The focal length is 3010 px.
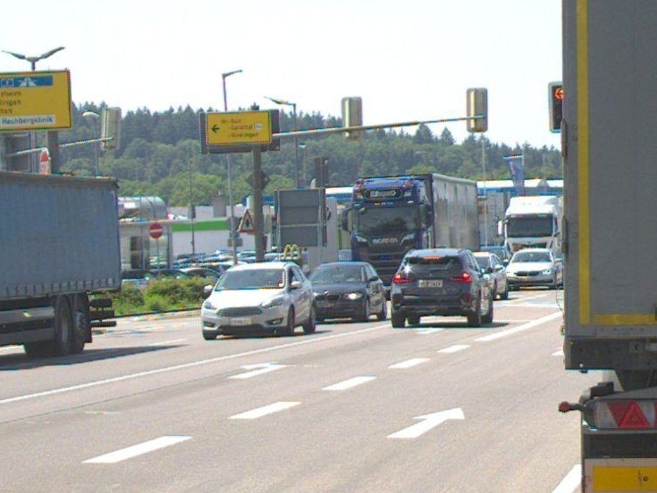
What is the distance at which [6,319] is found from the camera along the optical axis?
155 ft

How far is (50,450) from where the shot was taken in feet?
77.6

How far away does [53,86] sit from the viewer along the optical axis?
234ft

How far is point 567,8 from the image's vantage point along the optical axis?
13.5 metres

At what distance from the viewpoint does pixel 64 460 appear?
74.8ft

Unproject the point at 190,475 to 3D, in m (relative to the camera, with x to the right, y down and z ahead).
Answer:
(-0.96, 1.59, 20.93)

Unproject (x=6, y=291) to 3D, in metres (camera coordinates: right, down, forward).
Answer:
(-5.02, 0.71, 47.16)

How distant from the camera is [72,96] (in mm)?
71217

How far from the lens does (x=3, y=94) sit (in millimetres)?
71088

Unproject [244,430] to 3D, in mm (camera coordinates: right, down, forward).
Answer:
(-741, 1600, 26421)

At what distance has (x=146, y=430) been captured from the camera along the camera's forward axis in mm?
26263

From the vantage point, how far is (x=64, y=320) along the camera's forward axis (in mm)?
52390
